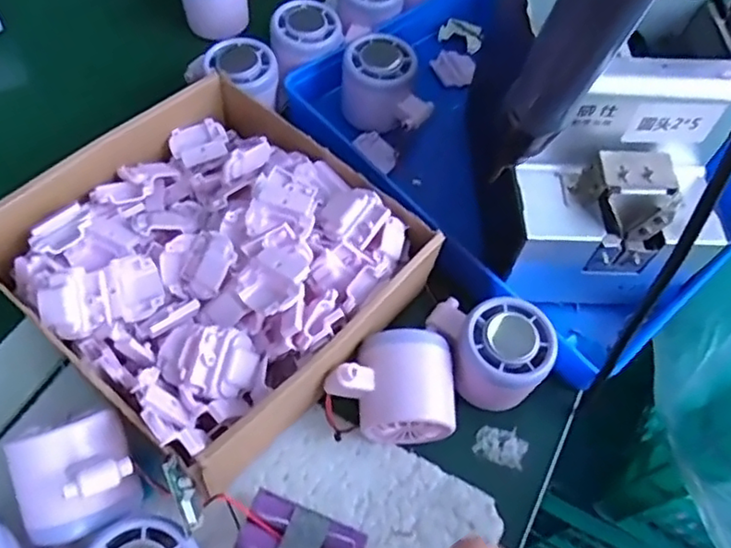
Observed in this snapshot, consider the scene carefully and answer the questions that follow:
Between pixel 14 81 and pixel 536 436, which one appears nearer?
pixel 536 436

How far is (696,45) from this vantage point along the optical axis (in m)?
0.398

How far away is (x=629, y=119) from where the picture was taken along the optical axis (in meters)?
0.354

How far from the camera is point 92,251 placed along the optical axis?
371 millimetres

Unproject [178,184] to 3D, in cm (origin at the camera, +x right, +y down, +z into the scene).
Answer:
(-12.7, -6.1, 42.3)

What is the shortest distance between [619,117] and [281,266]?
208mm

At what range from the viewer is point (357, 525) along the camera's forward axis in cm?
35.1

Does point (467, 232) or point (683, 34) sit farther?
point (467, 232)

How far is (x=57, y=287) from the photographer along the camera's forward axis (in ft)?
1.100

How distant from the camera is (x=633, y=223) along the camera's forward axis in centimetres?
37.1

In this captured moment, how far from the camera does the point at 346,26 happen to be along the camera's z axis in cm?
52.7

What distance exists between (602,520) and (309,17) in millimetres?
605

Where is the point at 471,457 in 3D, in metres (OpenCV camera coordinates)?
(0.064, 0.111, 0.379)

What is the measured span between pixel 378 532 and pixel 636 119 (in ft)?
0.902

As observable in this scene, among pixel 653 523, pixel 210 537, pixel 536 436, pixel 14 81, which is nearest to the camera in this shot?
pixel 210 537

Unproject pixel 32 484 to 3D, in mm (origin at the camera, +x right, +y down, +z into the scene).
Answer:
(-162, 103, 303)

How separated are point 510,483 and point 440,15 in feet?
1.338

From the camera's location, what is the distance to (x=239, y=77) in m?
0.456

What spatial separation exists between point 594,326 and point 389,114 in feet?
0.710

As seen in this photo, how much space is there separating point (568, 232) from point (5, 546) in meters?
0.334

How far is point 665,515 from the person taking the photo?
68.1 centimetres

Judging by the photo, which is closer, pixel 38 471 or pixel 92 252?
pixel 38 471

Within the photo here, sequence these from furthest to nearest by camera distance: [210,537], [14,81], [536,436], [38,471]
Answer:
1. [14,81]
2. [536,436]
3. [210,537]
4. [38,471]
